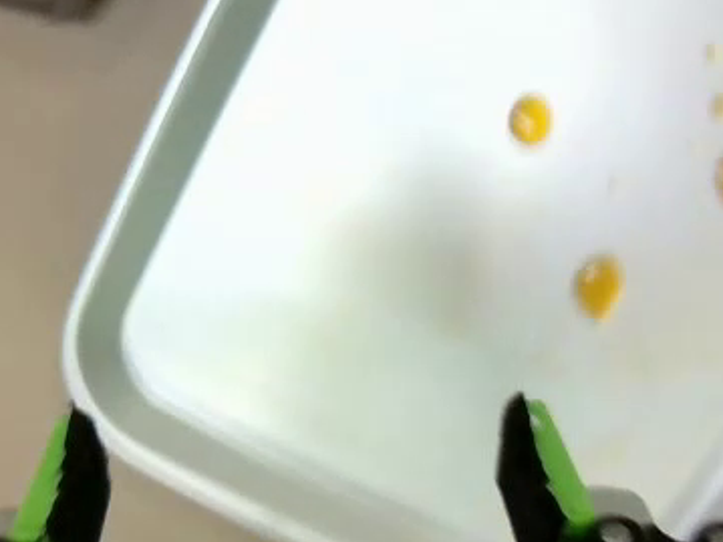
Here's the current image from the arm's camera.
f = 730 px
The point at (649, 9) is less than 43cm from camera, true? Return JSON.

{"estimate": true}

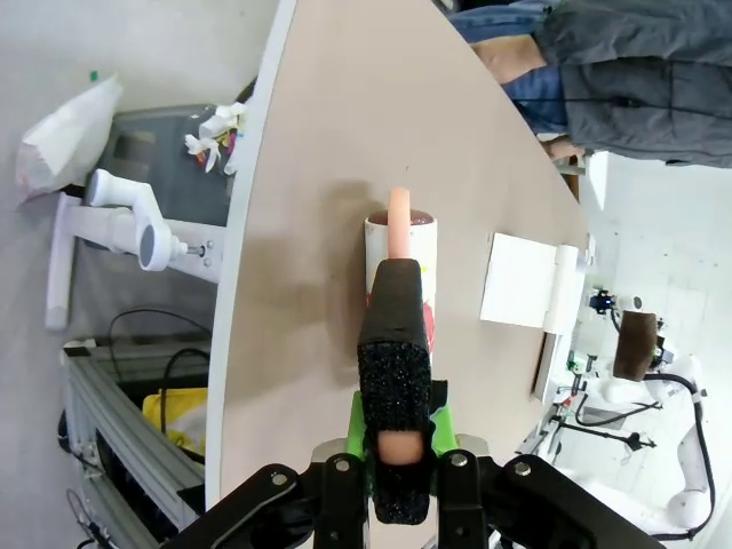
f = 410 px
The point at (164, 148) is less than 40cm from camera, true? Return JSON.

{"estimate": false}

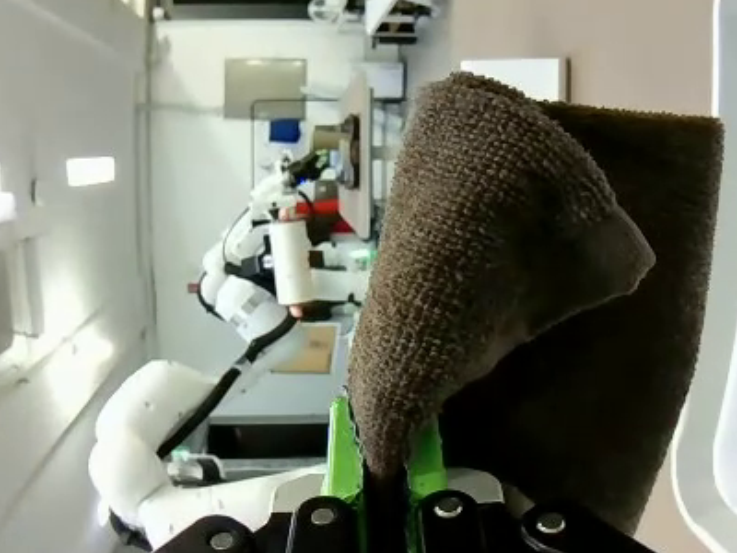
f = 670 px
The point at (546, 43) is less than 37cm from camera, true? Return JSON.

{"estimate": false}

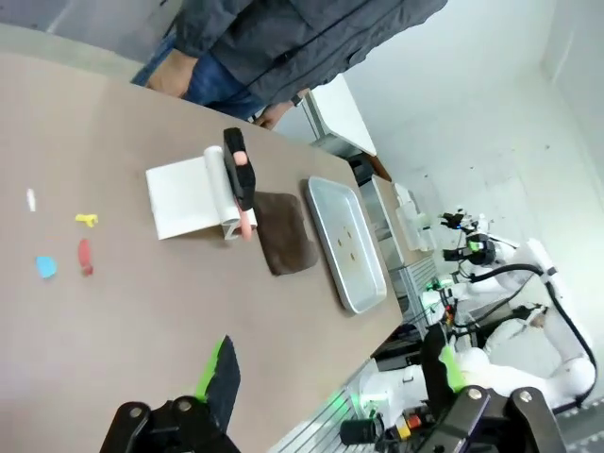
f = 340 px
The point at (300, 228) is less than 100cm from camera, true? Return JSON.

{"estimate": true}

